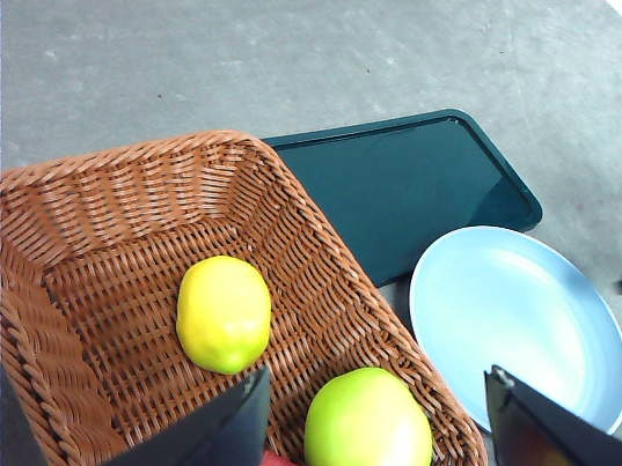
In which direction, left or right, would the plate near 495,297 travel across the frame if it were brought toward the middle?
=> Left
If you cut the picture in two and binned the half with the part of the brown wicker basket near 104,230, which half, right or left, did you bin?
=> Left
